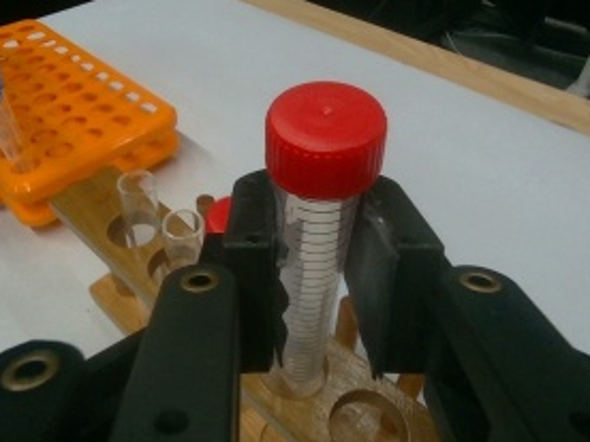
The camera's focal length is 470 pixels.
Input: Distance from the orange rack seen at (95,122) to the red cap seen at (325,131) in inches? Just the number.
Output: 11.5
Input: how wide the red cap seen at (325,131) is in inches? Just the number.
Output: 0.7
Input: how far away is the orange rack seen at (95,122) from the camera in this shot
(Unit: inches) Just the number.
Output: 12.8
